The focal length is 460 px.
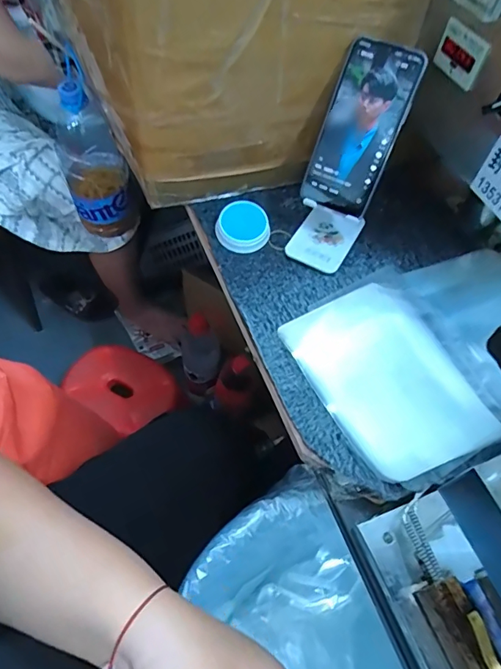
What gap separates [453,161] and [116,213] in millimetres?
516

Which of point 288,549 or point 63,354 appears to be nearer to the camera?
point 288,549

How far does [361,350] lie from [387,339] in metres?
0.03

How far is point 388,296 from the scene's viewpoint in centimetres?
50.1

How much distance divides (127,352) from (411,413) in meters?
0.78

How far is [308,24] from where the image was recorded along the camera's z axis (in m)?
0.44

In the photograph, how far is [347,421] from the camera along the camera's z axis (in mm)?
430

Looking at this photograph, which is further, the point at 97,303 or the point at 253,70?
the point at 97,303

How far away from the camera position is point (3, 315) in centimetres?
123.3

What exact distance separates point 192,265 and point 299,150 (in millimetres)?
834

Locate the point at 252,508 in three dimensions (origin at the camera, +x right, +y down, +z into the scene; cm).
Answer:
(0.2, 20.3, 53.4)

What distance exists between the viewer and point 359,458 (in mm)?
405

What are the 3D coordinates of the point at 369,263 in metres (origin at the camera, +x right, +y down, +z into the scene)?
(0.140, -0.083, 0.538)

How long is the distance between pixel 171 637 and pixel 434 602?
0.19m

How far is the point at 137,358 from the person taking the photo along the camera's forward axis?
106.4 centimetres

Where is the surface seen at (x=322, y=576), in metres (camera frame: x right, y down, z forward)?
(0.094, 0.315, 0.594)

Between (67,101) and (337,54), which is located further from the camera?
(67,101)

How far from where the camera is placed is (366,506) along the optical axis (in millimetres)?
403

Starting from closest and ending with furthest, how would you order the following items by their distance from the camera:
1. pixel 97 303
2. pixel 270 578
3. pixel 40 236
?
pixel 270 578 < pixel 40 236 < pixel 97 303

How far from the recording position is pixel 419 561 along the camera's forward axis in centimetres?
35.4

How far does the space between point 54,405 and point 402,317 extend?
0.47m

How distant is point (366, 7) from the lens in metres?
0.44

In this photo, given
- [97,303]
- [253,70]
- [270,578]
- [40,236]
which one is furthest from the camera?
[97,303]
